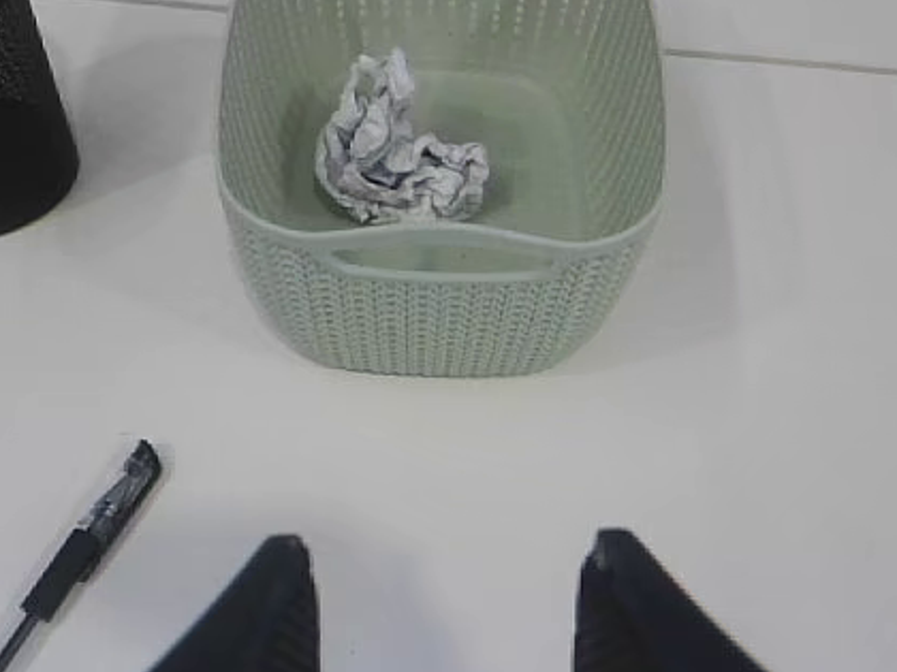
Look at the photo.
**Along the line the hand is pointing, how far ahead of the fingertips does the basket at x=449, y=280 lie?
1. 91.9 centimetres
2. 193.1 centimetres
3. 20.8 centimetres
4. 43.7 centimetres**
3. 20.8 centimetres

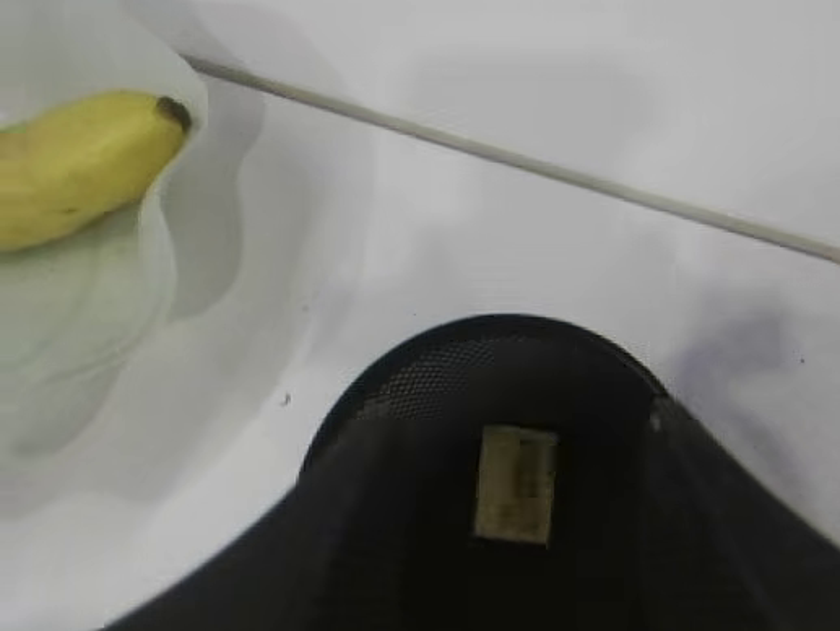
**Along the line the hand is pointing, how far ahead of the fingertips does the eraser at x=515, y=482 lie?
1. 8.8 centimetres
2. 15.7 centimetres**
1. 8.8 centimetres

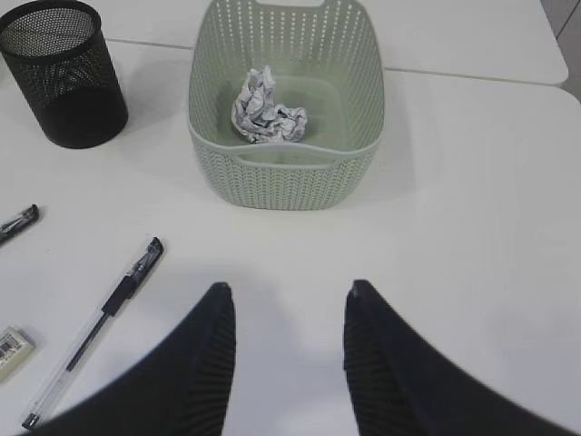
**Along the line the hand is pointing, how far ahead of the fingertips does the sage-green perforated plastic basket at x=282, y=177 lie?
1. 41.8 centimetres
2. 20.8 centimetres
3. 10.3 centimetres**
2. 20.8 centimetres

